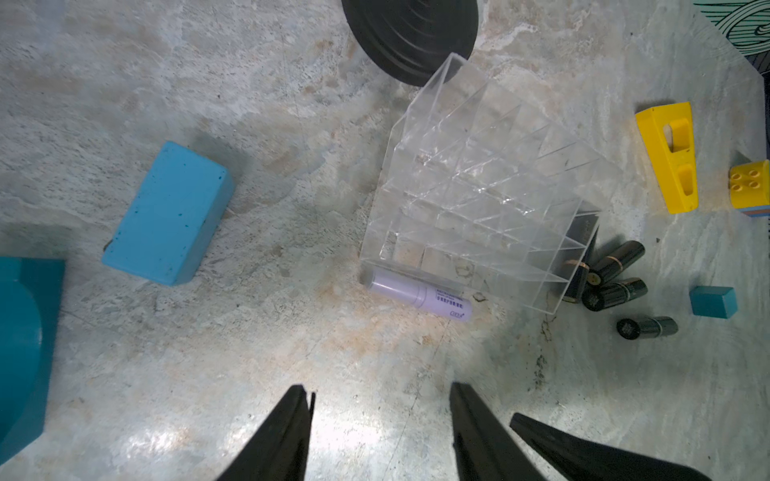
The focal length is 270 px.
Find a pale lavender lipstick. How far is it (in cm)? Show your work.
Position in the image: (420, 293)
Endpoints: (361, 273), (471, 313)
Span in pixels = √((471 − 361)² + (313 − 273)²) = 117 px
Actual span ≈ 8.4 cm
Depth = focal length × actual span / span in pixels = 270 × 8.4 / 117 = 19.4 cm
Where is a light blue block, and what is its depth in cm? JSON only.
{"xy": [166, 217], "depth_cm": 12.1}
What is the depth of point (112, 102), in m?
0.139
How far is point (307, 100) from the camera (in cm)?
17.7
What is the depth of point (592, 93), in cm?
29.5
